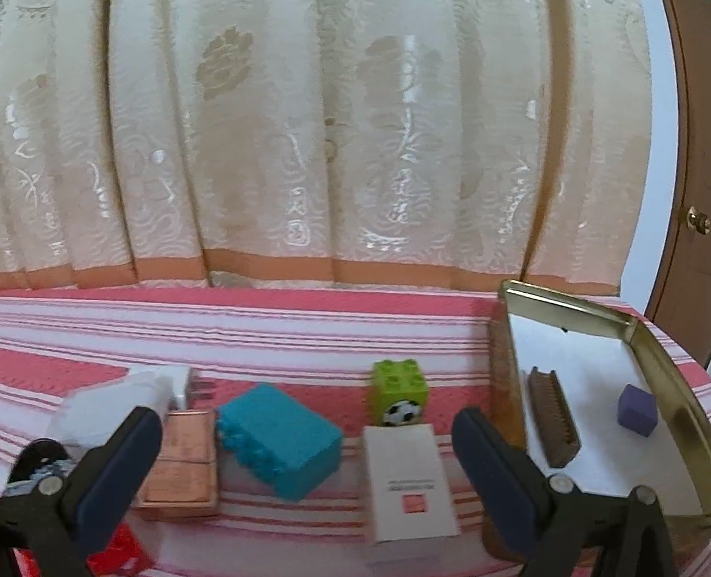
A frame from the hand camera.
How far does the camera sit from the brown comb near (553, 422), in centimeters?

~21.0 centimeters

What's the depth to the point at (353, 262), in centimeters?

~42.9 centimeters

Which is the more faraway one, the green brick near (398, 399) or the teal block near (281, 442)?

the green brick

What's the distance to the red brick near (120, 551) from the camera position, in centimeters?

~9.5 centimeters

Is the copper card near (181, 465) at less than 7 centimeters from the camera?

no

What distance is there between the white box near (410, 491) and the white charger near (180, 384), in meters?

~0.160 meters

